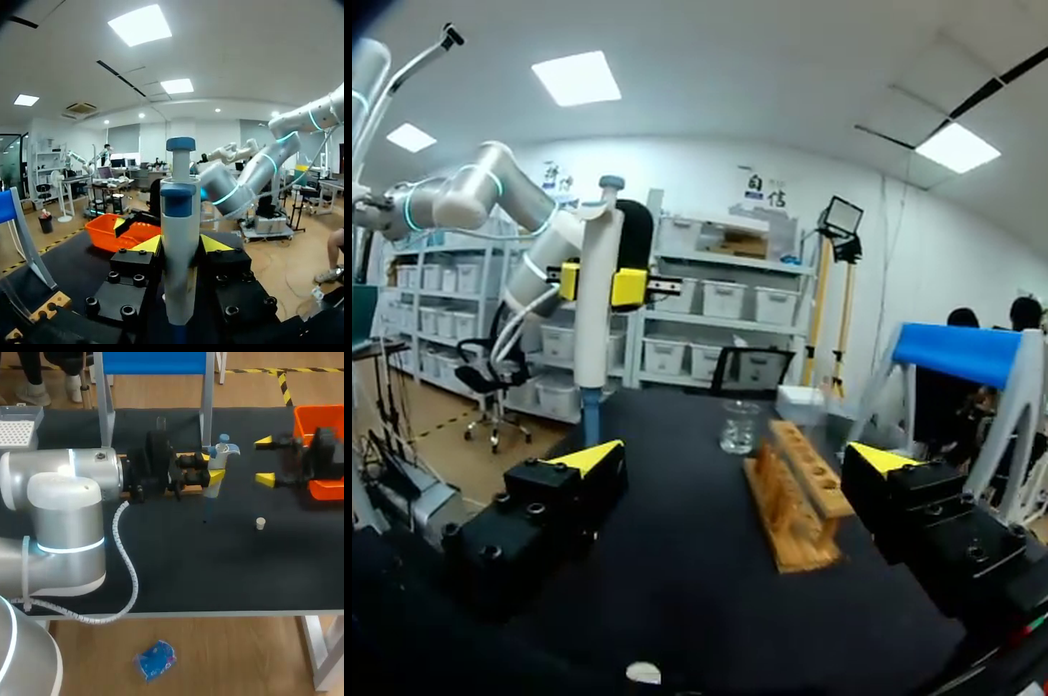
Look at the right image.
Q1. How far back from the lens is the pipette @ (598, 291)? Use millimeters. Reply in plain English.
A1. Relative to the camera, the pipette @ (598, 291) sits at a depth of 190 millimeters.

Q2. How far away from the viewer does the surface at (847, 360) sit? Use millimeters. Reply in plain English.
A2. Relative to the camera, the surface at (847, 360) sits at a depth of 2484 millimeters.

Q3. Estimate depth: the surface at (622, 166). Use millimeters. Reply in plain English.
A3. The z-distance from the camera to the surface at (622, 166) is 2418 millimeters.

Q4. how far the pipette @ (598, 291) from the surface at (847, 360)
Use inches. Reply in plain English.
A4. Measured point to point, the pipette @ (598, 291) and the surface at (847, 360) are 105.2 inches apart.

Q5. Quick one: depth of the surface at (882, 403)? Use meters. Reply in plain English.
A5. The depth of the surface at (882, 403) is 2.514 meters.

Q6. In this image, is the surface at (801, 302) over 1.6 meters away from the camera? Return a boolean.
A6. True

